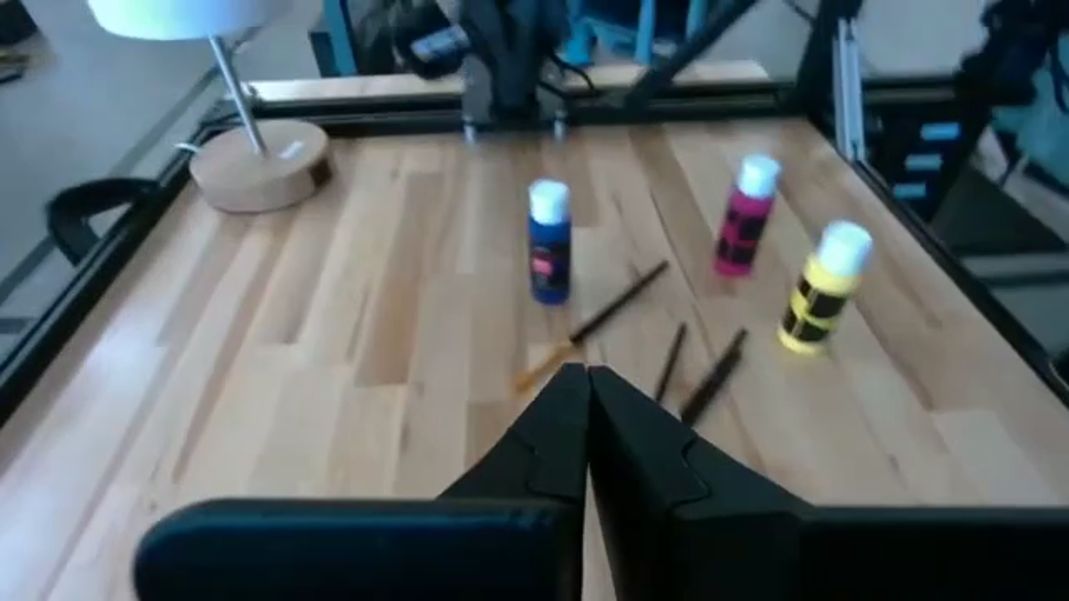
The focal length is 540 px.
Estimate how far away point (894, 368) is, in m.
0.385
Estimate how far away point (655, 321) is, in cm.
42.4
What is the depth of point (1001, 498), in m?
0.315
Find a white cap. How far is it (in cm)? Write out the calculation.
Location: (844, 249)
Endpoints: (835, 275), (853, 222)
Size in the image = √((853 - 835)² + (275 - 222)²) = 56 px
True size ≈ 3.4 cm
Depth = focal length · true size / size in the image = 540 · 3.4 / 56 = 32.8 cm
